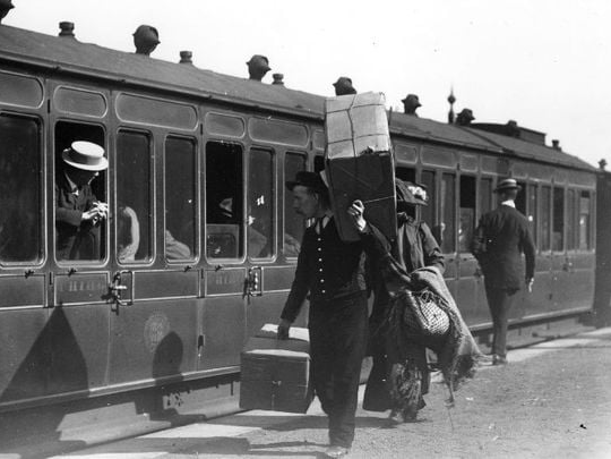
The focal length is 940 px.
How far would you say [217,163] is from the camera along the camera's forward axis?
309 inches

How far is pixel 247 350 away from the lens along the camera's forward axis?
669 cm

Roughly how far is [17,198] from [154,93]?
5.19ft

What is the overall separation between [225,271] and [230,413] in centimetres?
116

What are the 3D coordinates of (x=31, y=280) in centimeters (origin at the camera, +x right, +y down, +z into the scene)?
(-175, 33, 602)

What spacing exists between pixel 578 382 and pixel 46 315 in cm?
558

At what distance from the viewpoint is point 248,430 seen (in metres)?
7.15

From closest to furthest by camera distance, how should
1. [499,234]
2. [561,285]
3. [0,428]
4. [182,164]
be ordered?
[0,428] < [182,164] < [499,234] < [561,285]

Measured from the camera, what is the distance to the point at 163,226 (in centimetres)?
726

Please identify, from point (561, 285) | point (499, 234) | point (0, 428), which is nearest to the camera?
point (0, 428)

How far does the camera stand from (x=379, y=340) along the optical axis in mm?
7192

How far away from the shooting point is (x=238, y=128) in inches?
315

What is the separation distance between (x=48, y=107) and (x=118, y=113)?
26.7 inches

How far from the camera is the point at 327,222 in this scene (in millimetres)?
6423

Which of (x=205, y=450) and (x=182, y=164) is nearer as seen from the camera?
(x=205, y=450)

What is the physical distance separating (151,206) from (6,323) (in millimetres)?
1674

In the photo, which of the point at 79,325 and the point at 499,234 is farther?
the point at 499,234

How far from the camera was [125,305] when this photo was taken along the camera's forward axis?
22.3 feet

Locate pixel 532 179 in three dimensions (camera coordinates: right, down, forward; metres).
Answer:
(3.44, -0.75, 14.36)

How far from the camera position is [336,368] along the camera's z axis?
247 inches

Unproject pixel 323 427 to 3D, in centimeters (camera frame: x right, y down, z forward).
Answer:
(13, 151, 720)

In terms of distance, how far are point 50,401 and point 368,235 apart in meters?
2.35
